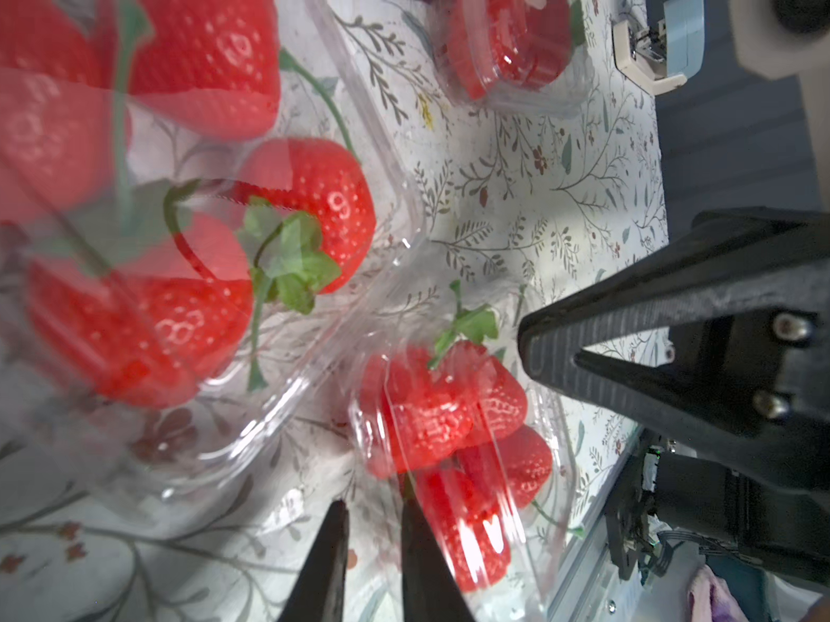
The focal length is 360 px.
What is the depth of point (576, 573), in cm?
25.9
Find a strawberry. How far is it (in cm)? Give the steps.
Location: (205, 77)
Opposite edges: (132, 70), (278, 70)
Size in pixels = 278 - 132 = 146 px
Real size: about 2.9 cm
Distance from the camera = focal length * real size / size in pixels = 360 * 2.9 / 146 = 7.2 cm
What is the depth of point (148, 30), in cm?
6.6
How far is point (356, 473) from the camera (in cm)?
13.2
